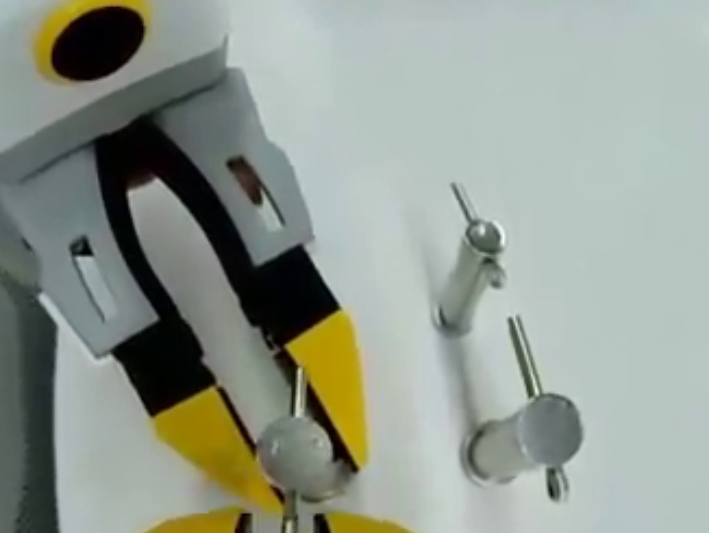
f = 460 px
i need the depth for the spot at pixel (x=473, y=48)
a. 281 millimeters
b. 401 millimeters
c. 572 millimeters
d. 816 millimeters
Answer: a.
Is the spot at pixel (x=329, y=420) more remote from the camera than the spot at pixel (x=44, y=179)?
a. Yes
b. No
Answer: a.
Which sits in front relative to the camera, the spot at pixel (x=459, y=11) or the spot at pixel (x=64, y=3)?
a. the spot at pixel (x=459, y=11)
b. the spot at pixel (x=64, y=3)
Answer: b.
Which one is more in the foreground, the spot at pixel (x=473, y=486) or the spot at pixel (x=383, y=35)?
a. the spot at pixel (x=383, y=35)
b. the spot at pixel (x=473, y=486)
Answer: b.
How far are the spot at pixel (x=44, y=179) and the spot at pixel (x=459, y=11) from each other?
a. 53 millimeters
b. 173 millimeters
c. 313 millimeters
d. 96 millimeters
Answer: c.
